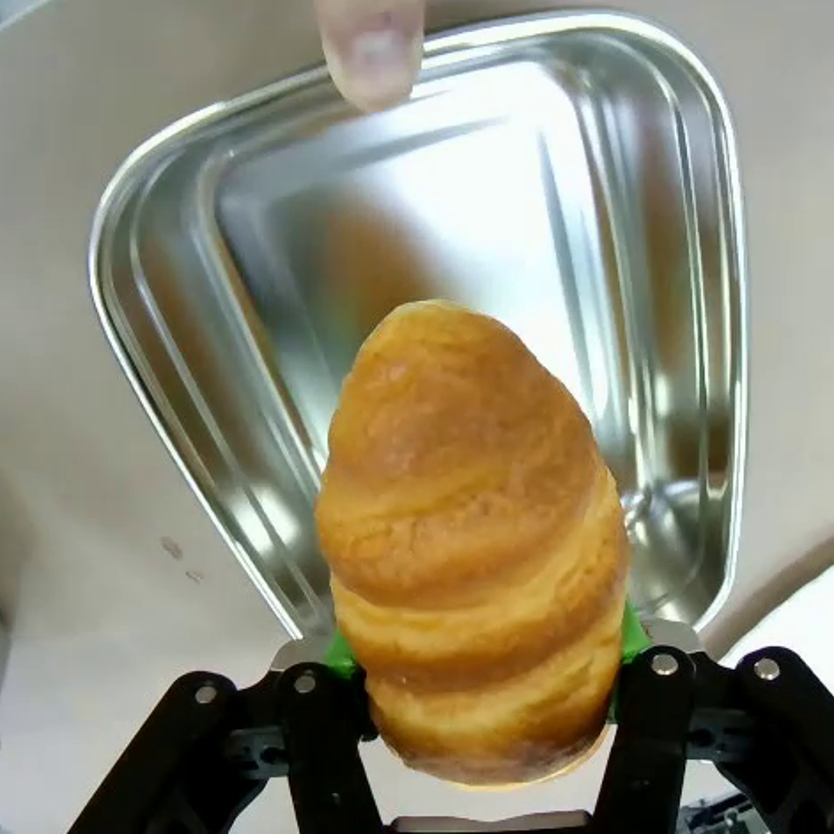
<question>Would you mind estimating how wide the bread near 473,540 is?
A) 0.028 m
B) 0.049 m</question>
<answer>B</answer>
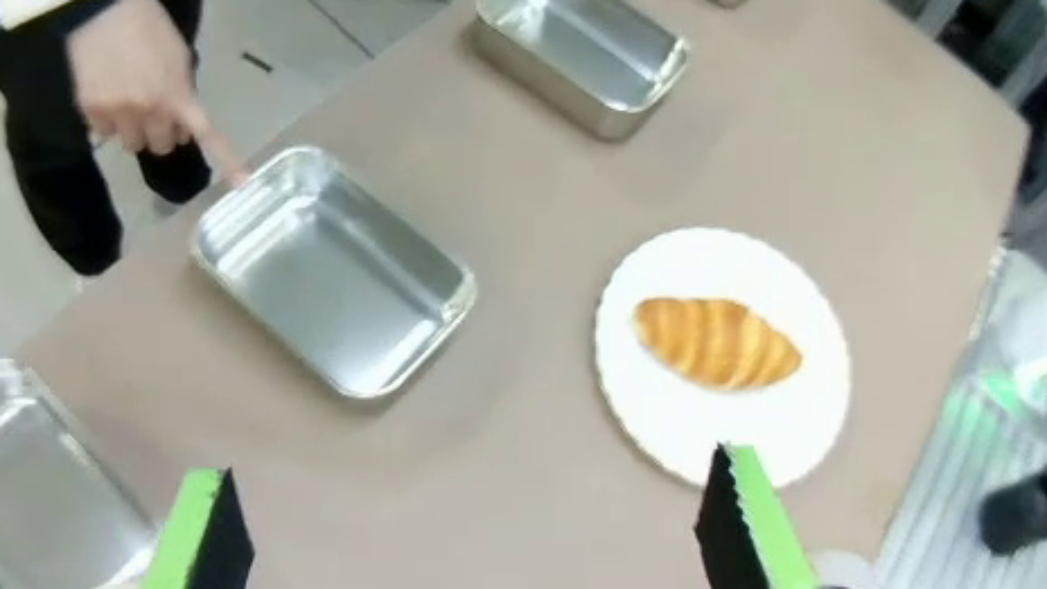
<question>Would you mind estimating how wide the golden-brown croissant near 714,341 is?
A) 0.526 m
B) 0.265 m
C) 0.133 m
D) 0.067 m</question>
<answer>D</answer>
